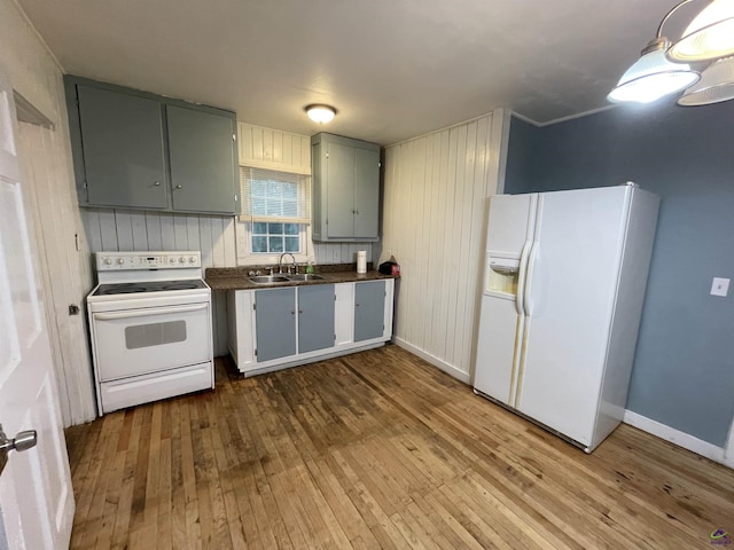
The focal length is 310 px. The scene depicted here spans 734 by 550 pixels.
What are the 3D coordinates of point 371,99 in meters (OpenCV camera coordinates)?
(0.03, -1.39, 2.43)

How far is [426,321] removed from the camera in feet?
11.1

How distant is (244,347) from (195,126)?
6.52ft

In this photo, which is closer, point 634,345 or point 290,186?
point 634,345

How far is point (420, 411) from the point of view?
2.46 metres

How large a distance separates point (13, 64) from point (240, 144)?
1760mm

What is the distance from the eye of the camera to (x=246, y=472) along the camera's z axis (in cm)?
180

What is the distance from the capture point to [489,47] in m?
1.71

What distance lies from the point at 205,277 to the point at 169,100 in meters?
1.57

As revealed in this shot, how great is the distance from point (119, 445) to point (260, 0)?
268 centimetres

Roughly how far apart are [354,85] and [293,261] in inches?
78.6

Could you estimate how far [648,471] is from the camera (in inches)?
75.4

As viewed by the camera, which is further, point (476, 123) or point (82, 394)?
point (476, 123)

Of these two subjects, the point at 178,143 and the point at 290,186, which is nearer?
the point at 178,143

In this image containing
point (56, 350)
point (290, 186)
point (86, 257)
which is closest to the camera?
point (56, 350)

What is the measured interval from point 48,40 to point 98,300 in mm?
1570

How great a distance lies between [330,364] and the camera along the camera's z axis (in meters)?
3.25

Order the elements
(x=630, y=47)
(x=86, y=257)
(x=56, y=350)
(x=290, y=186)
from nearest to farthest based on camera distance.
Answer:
1. (x=630, y=47)
2. (x=56, y=350)
3. (x=86, y=257)
4. (x=290, y=186)

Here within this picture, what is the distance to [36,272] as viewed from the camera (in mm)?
1225

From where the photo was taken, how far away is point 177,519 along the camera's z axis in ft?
4.94

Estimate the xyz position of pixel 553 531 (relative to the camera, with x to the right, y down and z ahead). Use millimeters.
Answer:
(922, 1268, 1515)

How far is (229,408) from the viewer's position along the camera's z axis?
242 cm

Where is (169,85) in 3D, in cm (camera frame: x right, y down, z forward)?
(-148, -142, 229)
